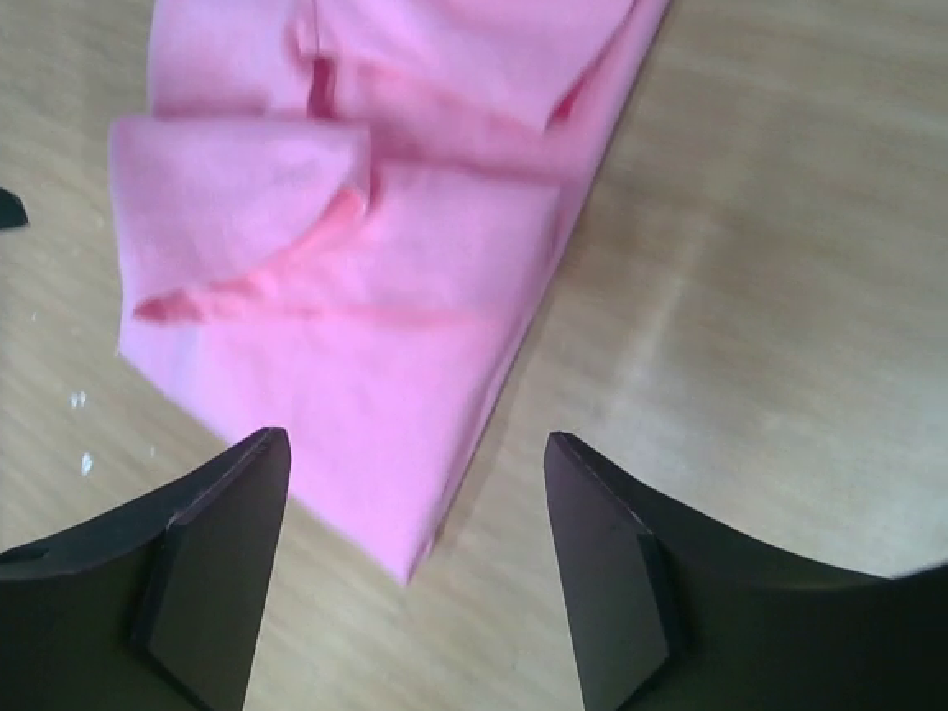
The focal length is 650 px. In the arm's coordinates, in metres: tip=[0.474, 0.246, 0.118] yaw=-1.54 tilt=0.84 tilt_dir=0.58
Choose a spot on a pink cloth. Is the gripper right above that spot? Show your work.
Pink cloth: at (350, 183)
Where the gripper would land: (553, 374)
Offset right in the image ≈ -0.059 m
Offset up in the image ≈ 0.066 m
Image right, in the arm's axes = (cos(yaw), sin(yaw)) = (cos(-1.54), sin(-1.54)) = (0.031, -1.000)
Image up, in the arm's axes = (-sin(yaw), cos(yaw)) = (1.000, 0.031)
Move = offset right · image right + offset up · image up = -0.059 · (0.031, -1.000) + 0.066 · (1.000, 0.031) = (0.064, 0.061) m
New position = tip + move = (0.474, 0.246) + (0.064, 0.061) = (0.538, 0.307) m
Distance to move = √(0.064² + 0.061²) = 0.088 m
Lined up (within 0.02 m)? 0.088 ≥ 0.02, so no
